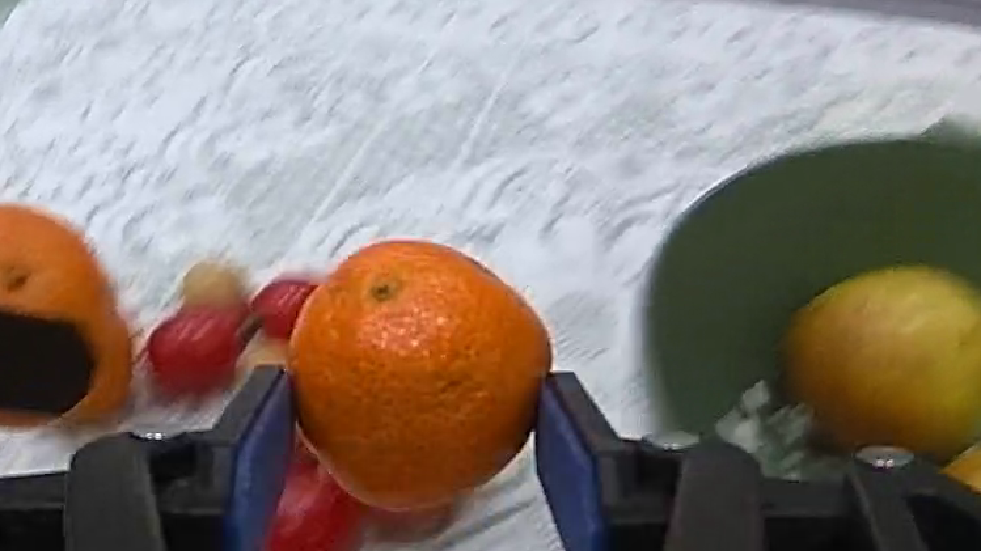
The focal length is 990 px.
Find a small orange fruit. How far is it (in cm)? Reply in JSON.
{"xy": [414, 357], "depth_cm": 13.5}
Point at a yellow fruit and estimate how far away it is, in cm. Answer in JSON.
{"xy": [901, 352], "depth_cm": 24.7}
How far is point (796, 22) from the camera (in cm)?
56.5
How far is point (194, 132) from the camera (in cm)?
49.5
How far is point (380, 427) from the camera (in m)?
0.134
